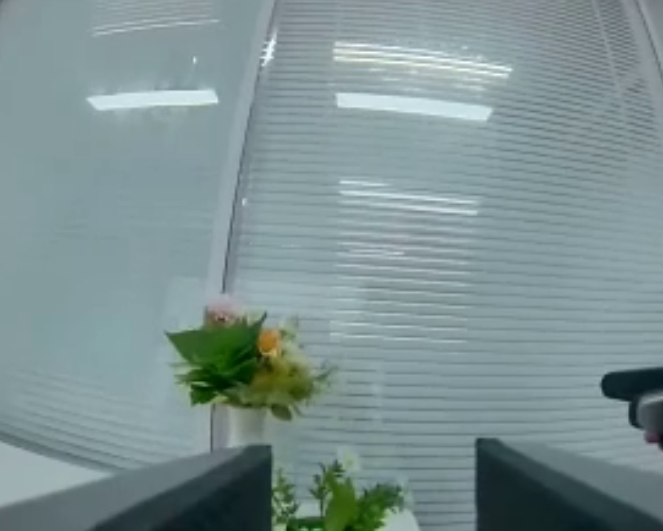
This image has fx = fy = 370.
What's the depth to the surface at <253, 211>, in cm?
About 70.9 centimetres
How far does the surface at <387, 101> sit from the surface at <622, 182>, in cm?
About 56.3 centimetres
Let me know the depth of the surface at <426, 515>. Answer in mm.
About 587 millimetres
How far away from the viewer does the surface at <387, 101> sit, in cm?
About 74.0 centimetres
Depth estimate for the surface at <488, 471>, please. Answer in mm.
About 80 millimetres
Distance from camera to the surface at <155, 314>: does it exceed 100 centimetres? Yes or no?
No
